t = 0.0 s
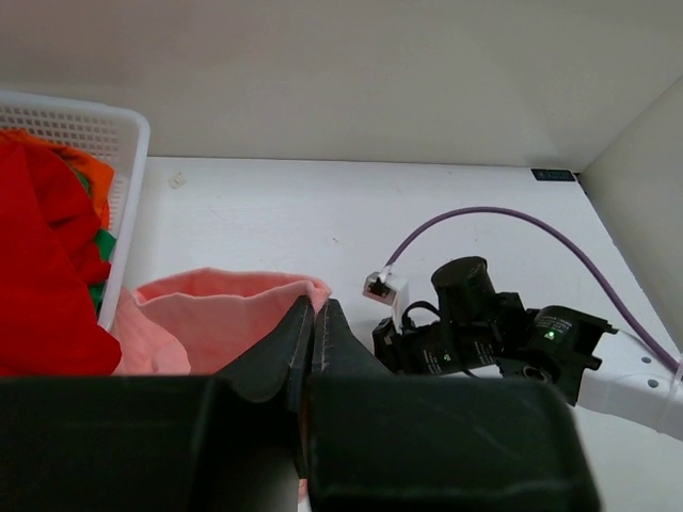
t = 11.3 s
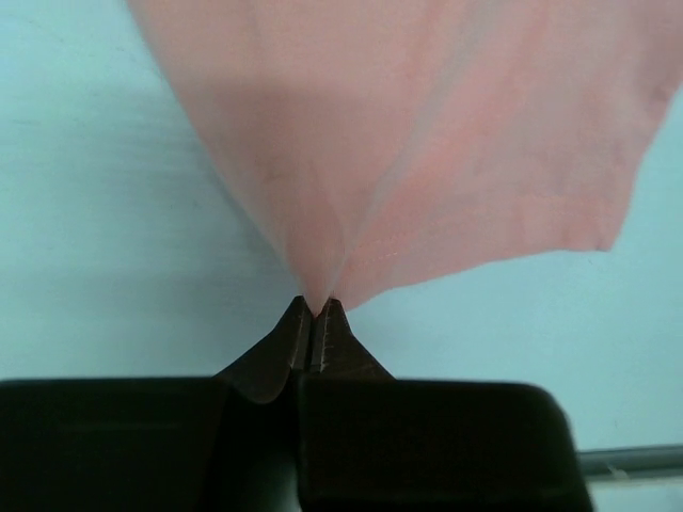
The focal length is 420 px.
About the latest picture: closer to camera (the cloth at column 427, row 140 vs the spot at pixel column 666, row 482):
The cloth at column 427, row 140.
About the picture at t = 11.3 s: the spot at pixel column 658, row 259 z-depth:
19.6 centimetres.
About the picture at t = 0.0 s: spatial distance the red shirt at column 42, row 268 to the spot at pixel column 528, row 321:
48.1 centimetres.
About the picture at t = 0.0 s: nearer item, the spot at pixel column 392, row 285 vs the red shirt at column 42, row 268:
The red shirt at column 42, row 268.
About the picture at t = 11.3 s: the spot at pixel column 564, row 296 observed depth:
19.8 centimetres.
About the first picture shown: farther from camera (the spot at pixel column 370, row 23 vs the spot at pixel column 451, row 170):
The spot at pixel column 451, row 170.
